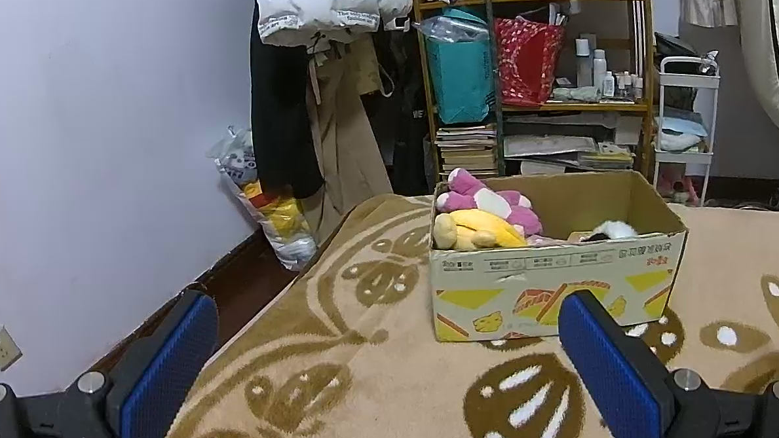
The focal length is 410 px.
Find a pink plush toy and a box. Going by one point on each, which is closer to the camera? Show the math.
Pink plush toy: pixel (519, 209), depth ≈ 42.6 cm
Box: pixel (487, 294), depth ≈ 34.0 cm
Depths: 34.0 < 42.6
Closer to the camera: box
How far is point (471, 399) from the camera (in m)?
0.310
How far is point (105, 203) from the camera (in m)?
0.878
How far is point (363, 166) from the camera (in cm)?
124.3
